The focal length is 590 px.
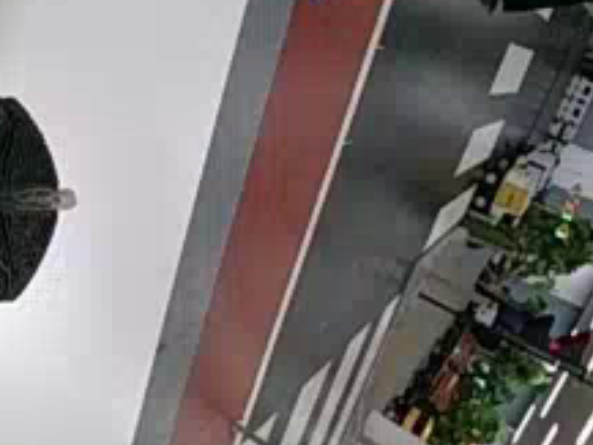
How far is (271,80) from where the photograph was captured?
2.219 meters

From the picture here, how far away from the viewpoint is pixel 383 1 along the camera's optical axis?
2844mm

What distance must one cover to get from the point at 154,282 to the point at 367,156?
128.61 inches

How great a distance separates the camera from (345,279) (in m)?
4.516

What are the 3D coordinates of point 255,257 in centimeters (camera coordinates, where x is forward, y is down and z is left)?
(283.3, 16.8, 20.0)

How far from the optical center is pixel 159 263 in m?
0.509

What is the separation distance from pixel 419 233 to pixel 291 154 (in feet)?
13.170

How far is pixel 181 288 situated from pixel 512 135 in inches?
331.22

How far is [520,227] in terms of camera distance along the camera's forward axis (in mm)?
9084

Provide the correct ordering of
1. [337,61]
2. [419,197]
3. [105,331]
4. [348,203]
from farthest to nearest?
1. [419,197]
2. [348,203]
3. [337,61]
4. [105,331]

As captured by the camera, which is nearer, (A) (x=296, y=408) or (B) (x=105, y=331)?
(B) (x=105, y=331)

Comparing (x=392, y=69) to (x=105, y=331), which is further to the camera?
(x=392, y=69)

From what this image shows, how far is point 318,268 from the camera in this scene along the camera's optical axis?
380.3 centimetres

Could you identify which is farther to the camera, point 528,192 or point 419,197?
point 528,192

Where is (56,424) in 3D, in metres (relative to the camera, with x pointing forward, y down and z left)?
(0.485, 0.169, 0.201)

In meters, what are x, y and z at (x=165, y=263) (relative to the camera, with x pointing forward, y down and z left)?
(0.518, 0.036, 0.116)

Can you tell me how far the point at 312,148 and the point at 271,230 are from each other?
441 millimetres

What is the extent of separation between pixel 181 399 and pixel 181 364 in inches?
11.08

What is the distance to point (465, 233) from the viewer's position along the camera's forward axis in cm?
876.9

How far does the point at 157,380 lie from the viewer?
8.141ft

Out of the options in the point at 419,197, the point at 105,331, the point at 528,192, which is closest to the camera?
the point at 105,331

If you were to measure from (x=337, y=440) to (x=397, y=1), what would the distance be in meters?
5.578

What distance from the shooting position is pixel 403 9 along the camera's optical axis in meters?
3.122
